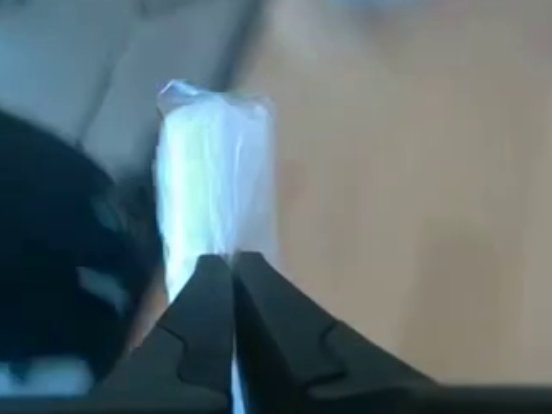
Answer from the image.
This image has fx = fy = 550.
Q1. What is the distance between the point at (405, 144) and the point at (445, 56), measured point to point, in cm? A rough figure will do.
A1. around 7 cm

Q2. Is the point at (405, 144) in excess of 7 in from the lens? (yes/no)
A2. yes

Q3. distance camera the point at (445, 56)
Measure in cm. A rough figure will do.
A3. around 36 cm

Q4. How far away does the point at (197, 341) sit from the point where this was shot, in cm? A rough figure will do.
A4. around 7 cm

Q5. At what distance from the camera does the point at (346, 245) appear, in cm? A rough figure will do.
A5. around 33 cm

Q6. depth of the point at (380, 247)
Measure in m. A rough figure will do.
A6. around 0.32 m

